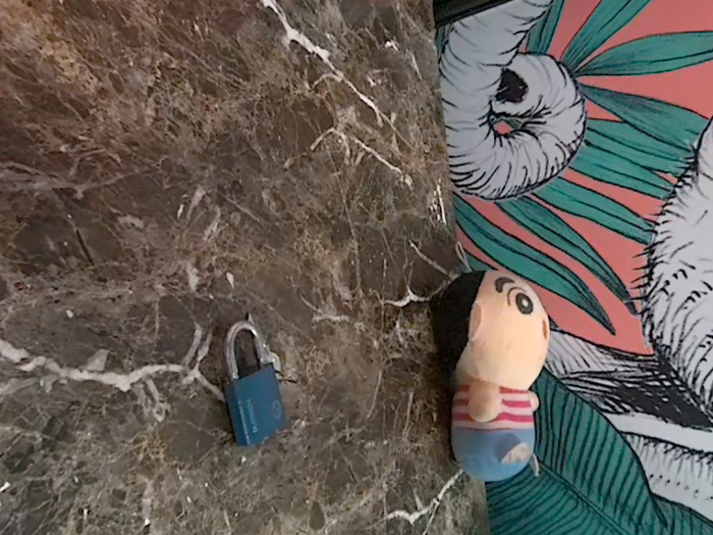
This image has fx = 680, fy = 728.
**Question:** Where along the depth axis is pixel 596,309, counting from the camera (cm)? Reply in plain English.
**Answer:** The range from the camera to pixel 596,309 is 71.6 cm.

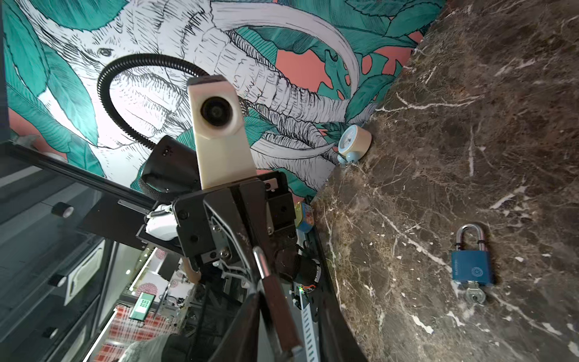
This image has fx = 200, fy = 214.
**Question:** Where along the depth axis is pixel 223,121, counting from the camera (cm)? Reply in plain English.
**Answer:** The range from the camera to pixel 223,121 is 14.7 cm.

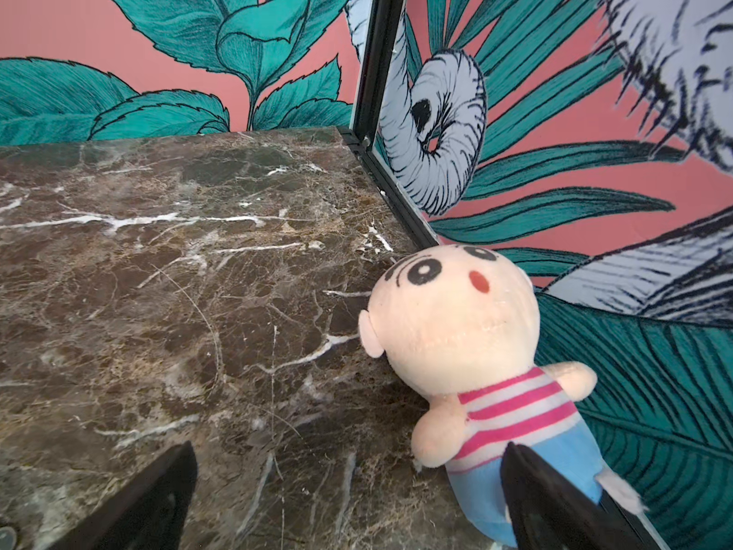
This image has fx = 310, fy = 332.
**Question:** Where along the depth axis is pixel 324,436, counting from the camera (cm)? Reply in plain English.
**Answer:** The range from the camera to pixel 324,436 is 20.7 cm.

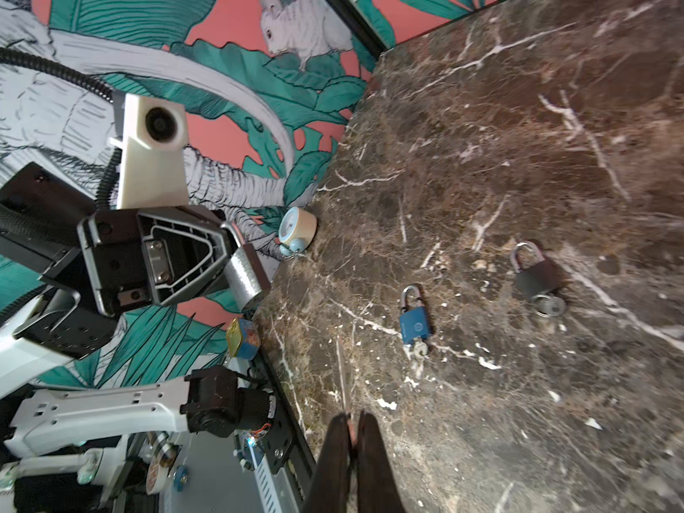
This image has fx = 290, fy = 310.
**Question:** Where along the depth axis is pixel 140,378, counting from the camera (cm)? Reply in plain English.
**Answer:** The range from the camera to pixel 140,378 is 71.5 cm.

